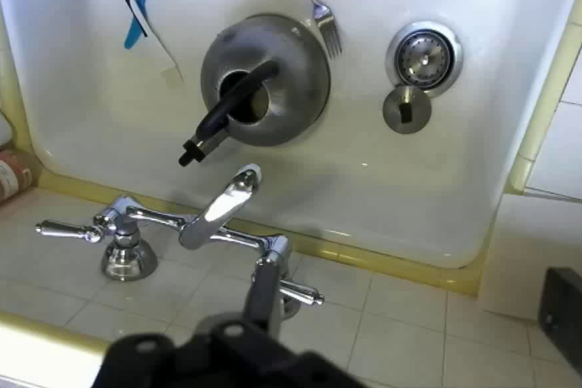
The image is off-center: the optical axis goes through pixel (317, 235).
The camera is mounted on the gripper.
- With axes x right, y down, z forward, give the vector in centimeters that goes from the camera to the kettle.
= [-7.2, -21.3, 67.4]
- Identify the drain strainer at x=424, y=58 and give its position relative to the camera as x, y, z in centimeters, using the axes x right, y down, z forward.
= [15.8, -26.1, 71.8]
